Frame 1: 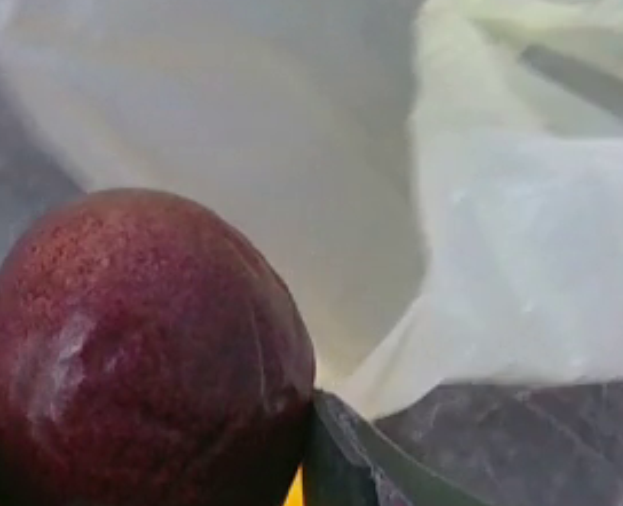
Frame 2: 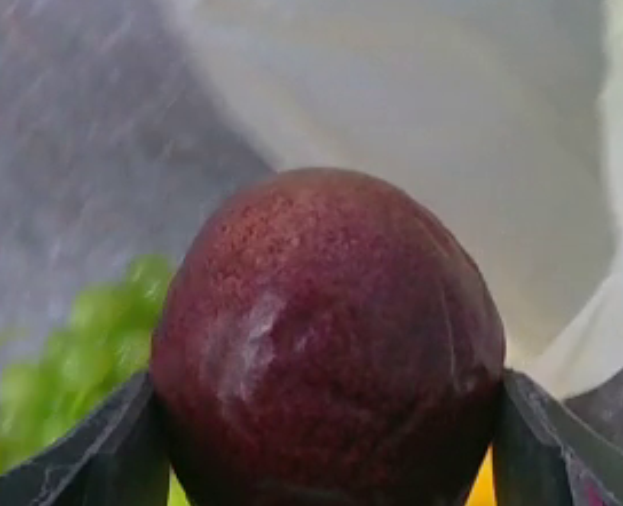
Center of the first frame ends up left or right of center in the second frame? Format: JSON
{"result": "right"}
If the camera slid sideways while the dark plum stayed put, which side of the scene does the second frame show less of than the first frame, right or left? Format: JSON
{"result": "right"}
